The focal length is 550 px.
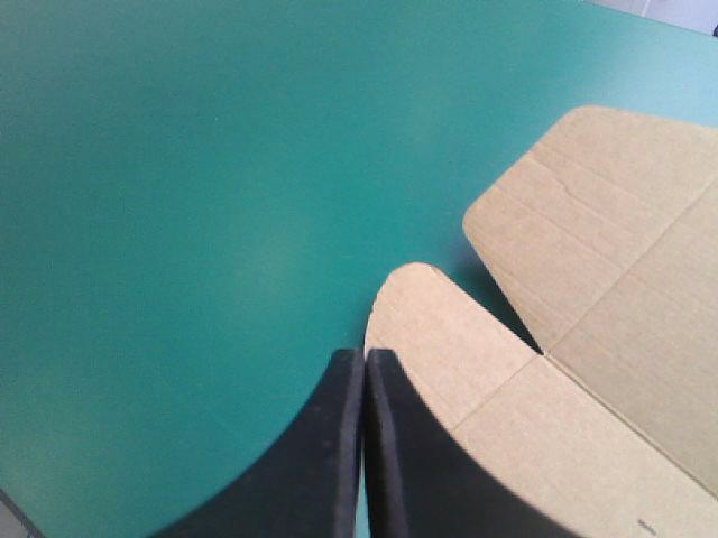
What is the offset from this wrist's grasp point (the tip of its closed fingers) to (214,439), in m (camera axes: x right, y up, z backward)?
(-0.075, -0.069, -0.164)

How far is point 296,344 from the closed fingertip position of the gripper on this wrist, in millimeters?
211

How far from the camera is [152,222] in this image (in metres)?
0.40

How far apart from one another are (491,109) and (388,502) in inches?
18.99

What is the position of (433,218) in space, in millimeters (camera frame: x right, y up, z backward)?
(55, 18, -405)

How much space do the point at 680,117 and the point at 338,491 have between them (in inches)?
21.74

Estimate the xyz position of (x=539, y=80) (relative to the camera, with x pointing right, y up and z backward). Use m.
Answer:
(0.179, 0.161, -0.549)

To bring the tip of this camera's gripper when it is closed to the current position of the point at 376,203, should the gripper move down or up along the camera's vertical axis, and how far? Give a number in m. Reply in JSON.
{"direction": "up", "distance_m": 0.062}

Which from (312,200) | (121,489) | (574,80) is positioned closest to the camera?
(121,489)

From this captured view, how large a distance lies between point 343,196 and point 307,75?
0.18 meters

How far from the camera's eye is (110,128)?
472mm

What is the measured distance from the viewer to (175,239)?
1.260ft

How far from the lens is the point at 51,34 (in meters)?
0.58

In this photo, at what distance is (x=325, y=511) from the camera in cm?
6.3

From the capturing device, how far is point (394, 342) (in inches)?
11.80

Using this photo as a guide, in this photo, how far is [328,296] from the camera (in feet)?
1.16

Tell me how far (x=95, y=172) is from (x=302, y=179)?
0.16 meters

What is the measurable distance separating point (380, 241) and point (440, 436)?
11.99 inches

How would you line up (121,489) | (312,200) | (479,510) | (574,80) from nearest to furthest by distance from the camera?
(479,510)
(121,489)
(312,200)
(574,80)

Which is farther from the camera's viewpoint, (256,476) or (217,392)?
(217,392)

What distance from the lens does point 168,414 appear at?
0.968 feet

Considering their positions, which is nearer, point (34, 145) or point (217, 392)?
point (217, 392)

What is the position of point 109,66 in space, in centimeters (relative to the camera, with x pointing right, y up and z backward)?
(-24.0, 17.1, -54.1)

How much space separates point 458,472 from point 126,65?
564 mm

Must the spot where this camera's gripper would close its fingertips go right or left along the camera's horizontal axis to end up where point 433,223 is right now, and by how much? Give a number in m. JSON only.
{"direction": "right", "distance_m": 0.054}

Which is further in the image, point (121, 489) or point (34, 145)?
point (34, 145)

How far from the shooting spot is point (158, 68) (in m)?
0.54
